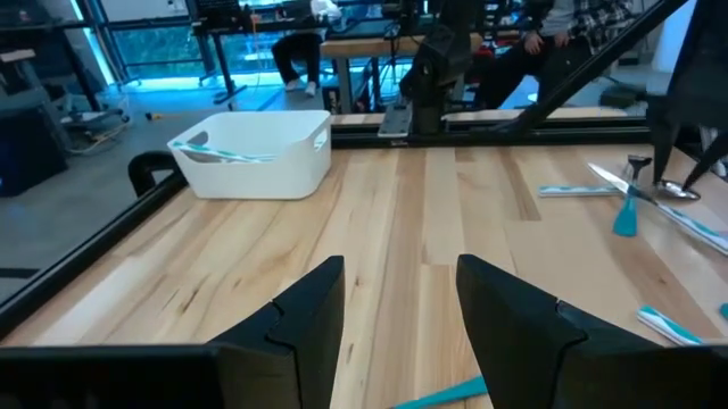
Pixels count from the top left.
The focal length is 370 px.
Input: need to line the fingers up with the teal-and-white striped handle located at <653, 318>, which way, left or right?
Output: right
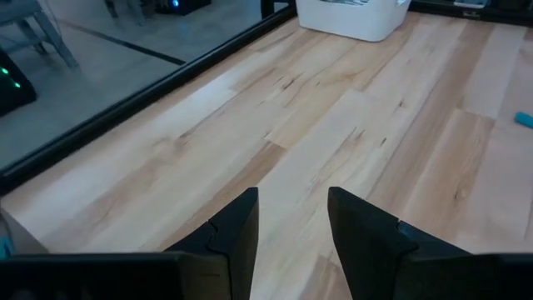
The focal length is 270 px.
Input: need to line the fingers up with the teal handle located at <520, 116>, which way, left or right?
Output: right
